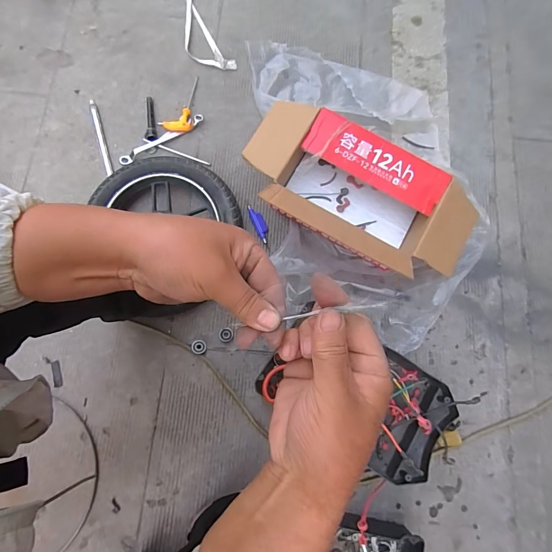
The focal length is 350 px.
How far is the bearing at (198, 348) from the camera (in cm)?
76.8
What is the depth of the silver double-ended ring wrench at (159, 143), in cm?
89.3
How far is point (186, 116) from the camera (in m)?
0.915
